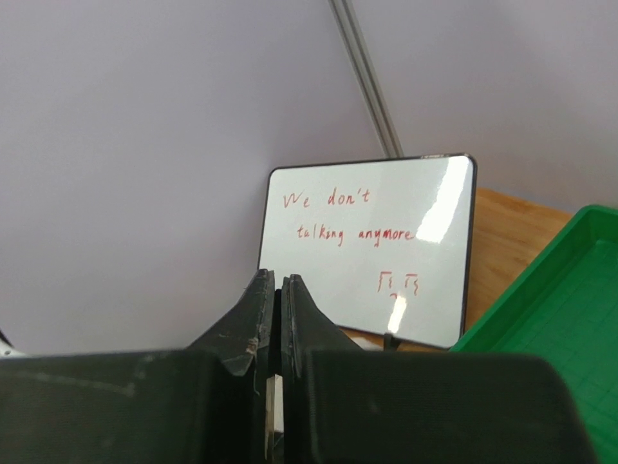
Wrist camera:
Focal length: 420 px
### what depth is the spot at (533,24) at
595mm

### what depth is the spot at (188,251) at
829mm

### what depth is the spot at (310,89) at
867mm

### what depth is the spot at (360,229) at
734mm

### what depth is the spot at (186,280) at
848mm

